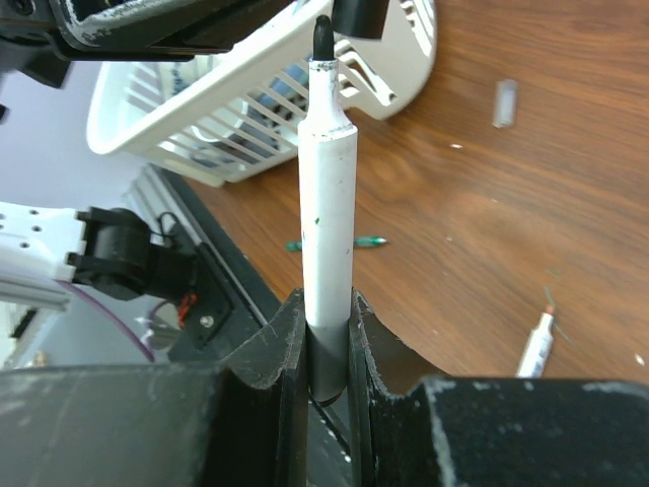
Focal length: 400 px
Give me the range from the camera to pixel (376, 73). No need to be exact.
34 centimetres.
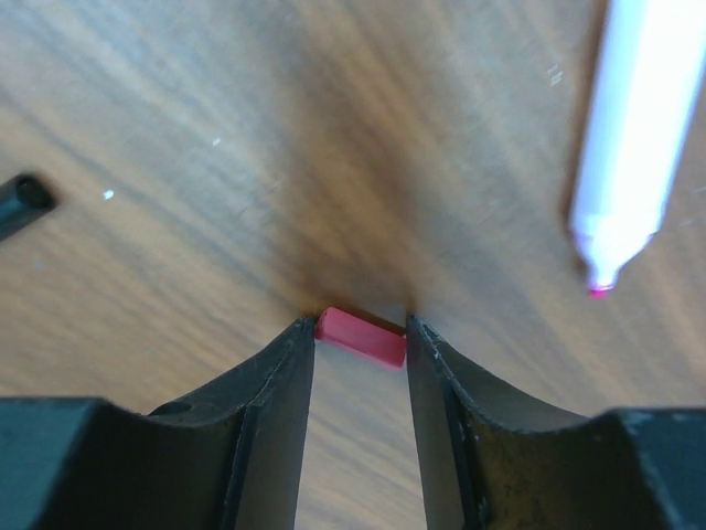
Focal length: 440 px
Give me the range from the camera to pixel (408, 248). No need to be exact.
14 centimetres.
